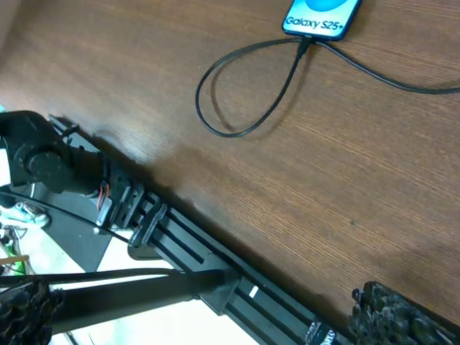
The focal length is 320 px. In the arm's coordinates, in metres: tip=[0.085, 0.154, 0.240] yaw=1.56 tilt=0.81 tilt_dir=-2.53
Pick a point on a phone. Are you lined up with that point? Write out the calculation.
Phone: at (317, 18)
Spot straight below the gripper: (346, 260)
Error right in the picture ≈ -0.009 m
Error up in the picture ≈ 0.257 m
Picture right, in the arm's axes = (cos(yaw), sin(yaw)) = (cos(1.56), sin(1.56)) = (0.011, 1.000)
Picture up, in the arm's axes = (-sin(yaw), cos(yaw)) = (-1.000, 0.011)
Move = error right · picture right + error up · picture up = -0.009 · (0.011, 1.000) + 0.257 · (-1.000, 0.011) = (-0.257, -0.006) m
Target = tip + move = (0.085, 0.154) + (-0.257, -0.006) = (-0.172, 0.148) m
Distance to move = √((-0.257)² + (-0.006)²) = 0.257 m
Lined up (within 0.02 m)? 0.257 ≥ 0.02, so no
